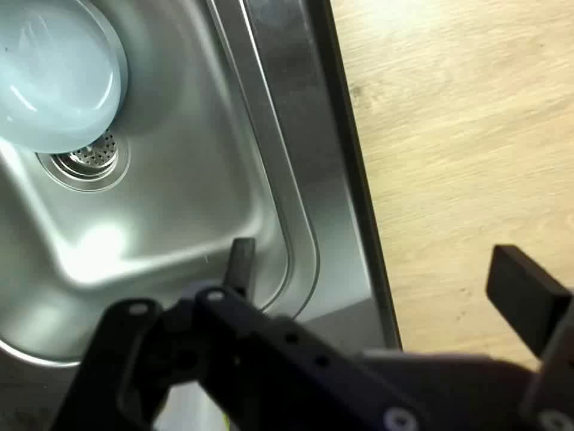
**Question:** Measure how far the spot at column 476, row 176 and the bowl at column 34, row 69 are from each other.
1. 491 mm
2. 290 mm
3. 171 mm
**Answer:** 1.

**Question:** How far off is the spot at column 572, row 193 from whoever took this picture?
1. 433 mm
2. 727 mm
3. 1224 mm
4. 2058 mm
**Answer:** 1.

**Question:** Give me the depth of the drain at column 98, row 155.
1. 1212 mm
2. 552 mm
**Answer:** 2.

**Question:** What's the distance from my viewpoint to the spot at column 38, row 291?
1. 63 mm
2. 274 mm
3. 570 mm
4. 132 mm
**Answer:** 3.

